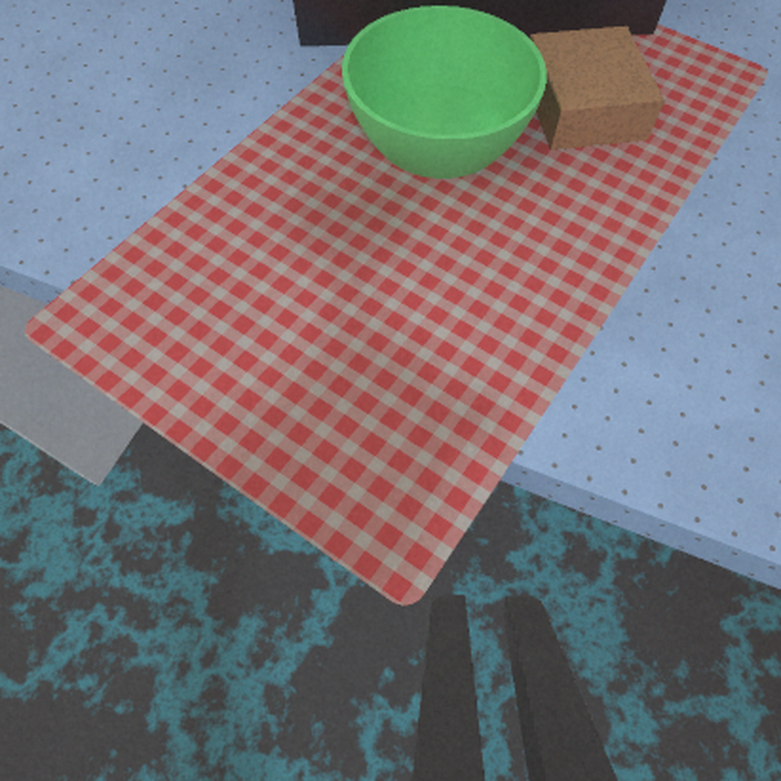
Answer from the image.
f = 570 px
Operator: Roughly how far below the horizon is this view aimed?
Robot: about 61 deg
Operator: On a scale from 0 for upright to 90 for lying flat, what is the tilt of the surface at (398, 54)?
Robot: about 22 deg
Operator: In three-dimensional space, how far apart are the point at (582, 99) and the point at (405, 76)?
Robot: about 108 mm
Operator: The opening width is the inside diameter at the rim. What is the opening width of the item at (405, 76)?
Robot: about 103 mm
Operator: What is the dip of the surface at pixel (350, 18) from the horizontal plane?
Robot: about 90 deg
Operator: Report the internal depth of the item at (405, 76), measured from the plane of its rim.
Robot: about 35 mm
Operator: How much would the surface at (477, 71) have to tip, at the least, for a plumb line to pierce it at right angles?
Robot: about 62 deg
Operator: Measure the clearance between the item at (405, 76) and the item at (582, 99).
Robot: about 8 mm
